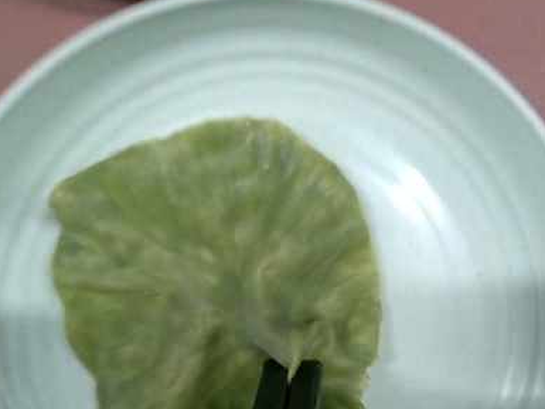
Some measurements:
From the mint plate seen at (482, 228) to the lettuce seen at (213, 271) it is 8.2 cm.
The lettuce seen at (213, 271) appears at a camera distance of 16.3 cm.
From where the picture was taken, the mint plate seen at (482, 228) is about 16.3 cm away.
Looking through the camera, the spot at pixel (46, 364) is about 16.9 cm away.
